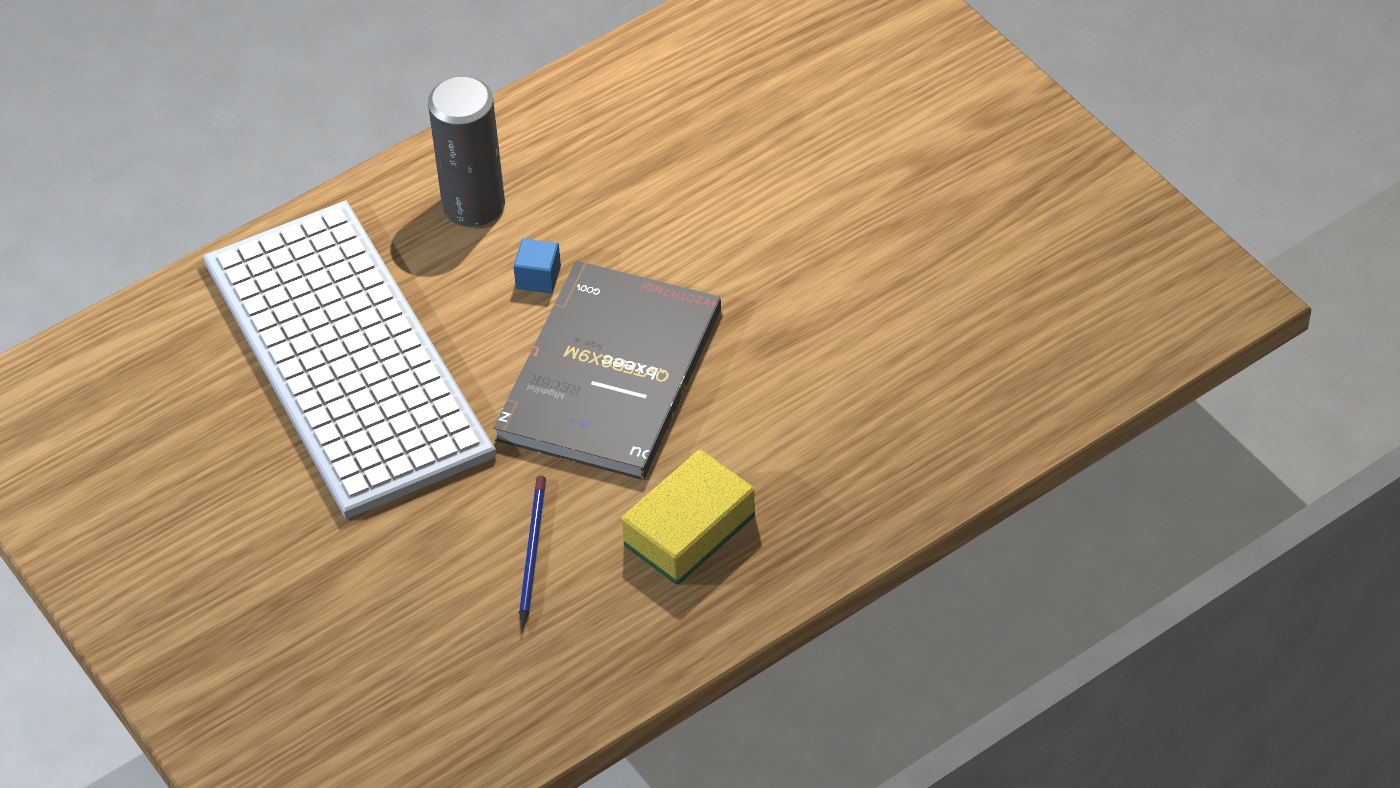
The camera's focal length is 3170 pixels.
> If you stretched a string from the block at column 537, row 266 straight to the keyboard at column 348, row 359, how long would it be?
0.17 meters
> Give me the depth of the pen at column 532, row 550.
2.45 meters
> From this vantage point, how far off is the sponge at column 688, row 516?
2.43 meters
